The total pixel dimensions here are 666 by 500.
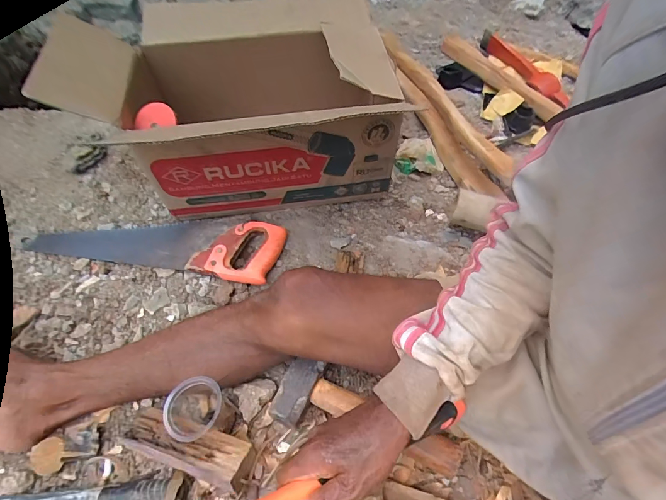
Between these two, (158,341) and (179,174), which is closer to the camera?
(158,341)

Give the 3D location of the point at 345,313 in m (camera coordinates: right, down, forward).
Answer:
(0.016, 0.077, 0.428)

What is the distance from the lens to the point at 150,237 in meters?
0.64

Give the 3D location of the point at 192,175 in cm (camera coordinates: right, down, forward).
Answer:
(-22.4, -11.9, 56.8)

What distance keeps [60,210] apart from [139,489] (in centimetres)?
52.6

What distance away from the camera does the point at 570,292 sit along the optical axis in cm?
28.0

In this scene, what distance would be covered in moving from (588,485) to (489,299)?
0.20 meters

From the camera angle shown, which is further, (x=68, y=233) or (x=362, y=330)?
(x=68, y=233)

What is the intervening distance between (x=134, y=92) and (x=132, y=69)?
4.0 cm

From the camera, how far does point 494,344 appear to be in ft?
1.15

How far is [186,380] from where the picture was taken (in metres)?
0.44

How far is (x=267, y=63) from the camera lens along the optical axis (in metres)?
0.63

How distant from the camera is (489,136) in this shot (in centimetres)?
88.0

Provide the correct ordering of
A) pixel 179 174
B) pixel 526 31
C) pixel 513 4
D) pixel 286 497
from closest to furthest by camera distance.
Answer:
pixel 286 497
pixel 179 174
pixel 526 31
pixel 513 4

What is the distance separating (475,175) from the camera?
0.73 metres

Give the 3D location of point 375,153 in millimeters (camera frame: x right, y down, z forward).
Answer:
(72, -163, 606)

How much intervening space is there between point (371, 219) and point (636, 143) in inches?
20.17

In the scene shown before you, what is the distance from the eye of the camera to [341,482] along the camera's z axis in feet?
1.02

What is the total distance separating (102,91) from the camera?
0.48 m

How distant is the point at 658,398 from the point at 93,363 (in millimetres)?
581

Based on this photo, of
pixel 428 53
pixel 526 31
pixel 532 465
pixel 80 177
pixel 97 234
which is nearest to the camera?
pixel 532 465

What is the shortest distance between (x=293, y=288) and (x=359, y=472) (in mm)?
208
